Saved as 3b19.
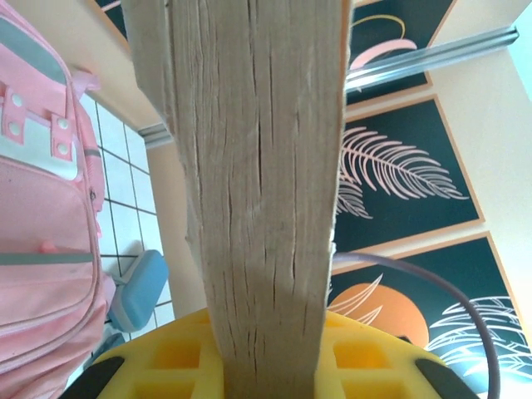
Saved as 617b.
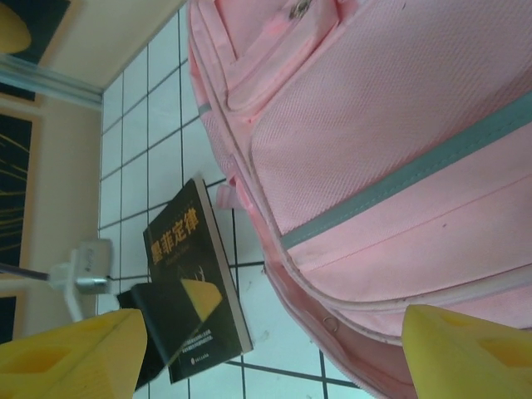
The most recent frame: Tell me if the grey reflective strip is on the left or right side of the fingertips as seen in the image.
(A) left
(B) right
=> B
